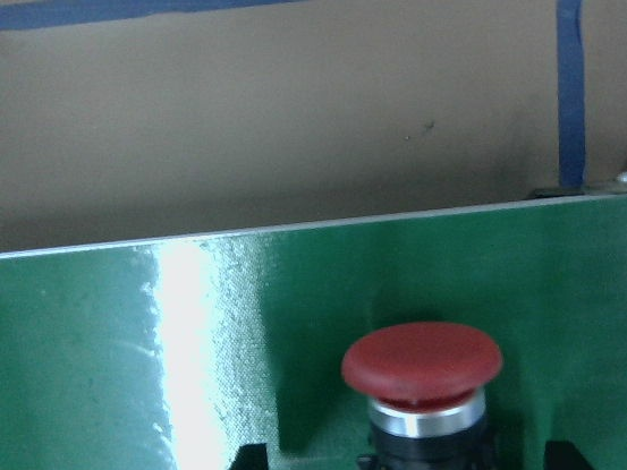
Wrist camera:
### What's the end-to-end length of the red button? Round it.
0.04 metres

